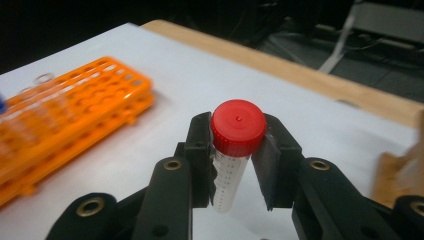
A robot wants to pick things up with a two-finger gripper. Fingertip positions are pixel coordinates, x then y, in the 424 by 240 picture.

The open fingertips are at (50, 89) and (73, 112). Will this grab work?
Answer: Yes

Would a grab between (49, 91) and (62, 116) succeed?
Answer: Yes

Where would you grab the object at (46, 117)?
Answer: [[25, 110], [76, 93]]

